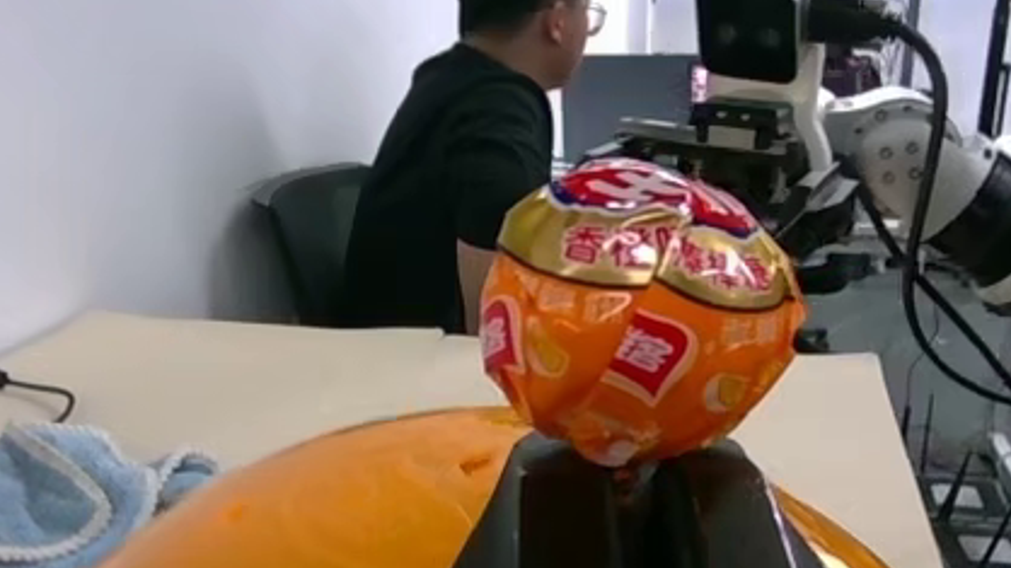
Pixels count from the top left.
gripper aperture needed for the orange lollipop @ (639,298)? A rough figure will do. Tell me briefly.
A gripper closing on the orange lollipop @ (639,298) needs an opening of about 3 cm.
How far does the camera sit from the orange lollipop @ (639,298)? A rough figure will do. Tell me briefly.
Looking through the camera, the orange lollipop @ (639,298) is about 7 cm away.
